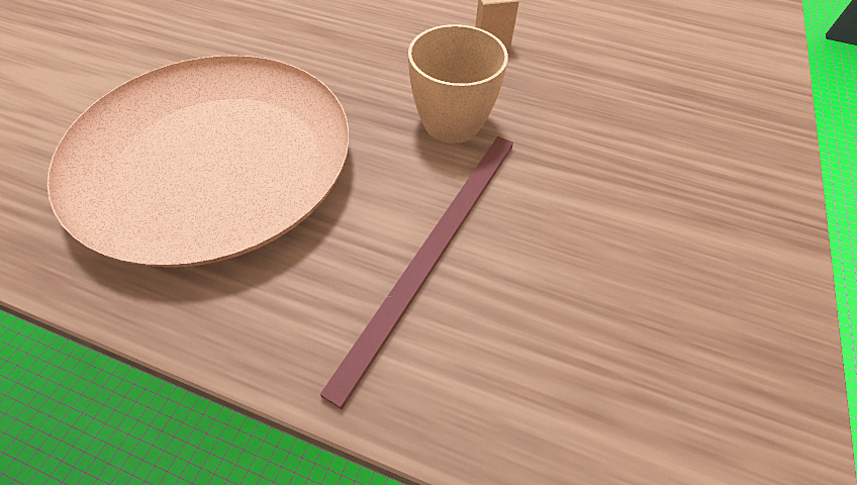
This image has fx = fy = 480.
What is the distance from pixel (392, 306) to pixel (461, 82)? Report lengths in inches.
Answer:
8.7
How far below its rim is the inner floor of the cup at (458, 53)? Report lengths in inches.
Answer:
2.7
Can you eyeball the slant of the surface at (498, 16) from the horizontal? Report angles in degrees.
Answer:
90
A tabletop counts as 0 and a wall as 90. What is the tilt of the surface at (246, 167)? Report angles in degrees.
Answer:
0
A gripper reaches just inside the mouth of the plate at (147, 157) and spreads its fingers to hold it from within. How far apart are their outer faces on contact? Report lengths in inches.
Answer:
8.5
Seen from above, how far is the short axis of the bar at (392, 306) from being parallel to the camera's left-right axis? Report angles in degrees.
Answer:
27
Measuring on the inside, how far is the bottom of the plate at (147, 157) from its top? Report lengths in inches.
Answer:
1.0
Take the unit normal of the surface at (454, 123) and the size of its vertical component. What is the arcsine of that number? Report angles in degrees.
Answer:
12
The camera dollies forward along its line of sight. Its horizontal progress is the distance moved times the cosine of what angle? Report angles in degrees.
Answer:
56
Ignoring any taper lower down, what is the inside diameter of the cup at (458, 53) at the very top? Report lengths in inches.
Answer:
2.8
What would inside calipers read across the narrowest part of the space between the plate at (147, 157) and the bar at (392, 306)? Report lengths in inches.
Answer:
3.0
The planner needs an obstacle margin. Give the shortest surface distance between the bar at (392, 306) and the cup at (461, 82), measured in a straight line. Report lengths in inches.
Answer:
0.6
